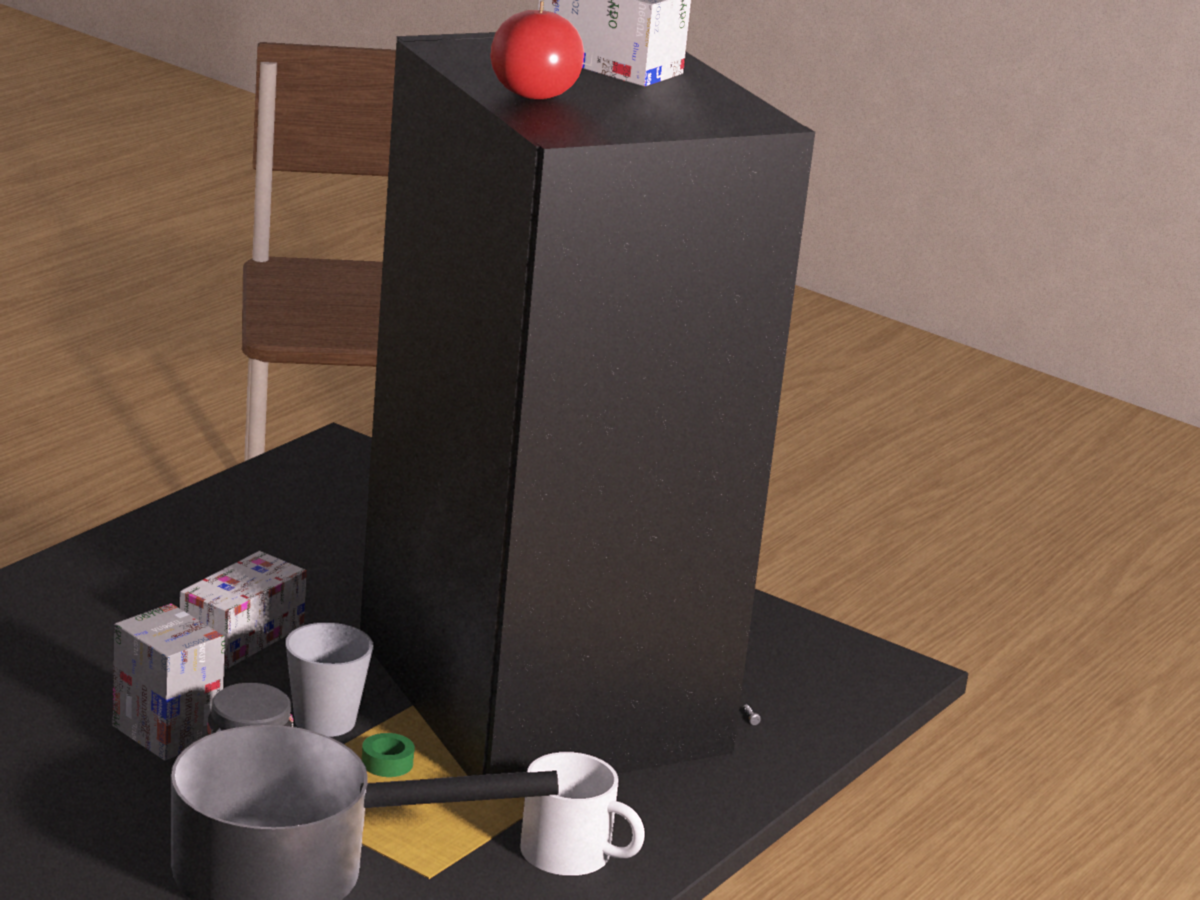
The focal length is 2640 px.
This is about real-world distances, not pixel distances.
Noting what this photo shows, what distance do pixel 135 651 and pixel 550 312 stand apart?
53.3 cm

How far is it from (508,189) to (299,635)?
0.539 meters

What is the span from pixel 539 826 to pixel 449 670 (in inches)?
8.66

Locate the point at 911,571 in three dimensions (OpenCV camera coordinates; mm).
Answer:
(568, 221, 4811)

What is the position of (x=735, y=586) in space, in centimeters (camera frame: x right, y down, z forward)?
(12.8, 12.9, 250.3)

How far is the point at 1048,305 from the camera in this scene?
569.8 cm

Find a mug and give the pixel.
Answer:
[576, 817]

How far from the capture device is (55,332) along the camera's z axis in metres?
5.448

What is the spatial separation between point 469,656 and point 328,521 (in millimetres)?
545

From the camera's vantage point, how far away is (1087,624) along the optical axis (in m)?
4.685

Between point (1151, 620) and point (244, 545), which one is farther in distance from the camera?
point (1151, 620)

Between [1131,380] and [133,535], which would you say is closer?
[133,535]

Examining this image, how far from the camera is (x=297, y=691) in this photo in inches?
99.82

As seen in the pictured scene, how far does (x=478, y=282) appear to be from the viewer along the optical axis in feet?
7.735

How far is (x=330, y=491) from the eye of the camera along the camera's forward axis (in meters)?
3.041

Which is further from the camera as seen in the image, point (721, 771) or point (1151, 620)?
point (1151, 620)

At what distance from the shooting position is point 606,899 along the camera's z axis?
7.692ft

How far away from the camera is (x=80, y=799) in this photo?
7.913 feet
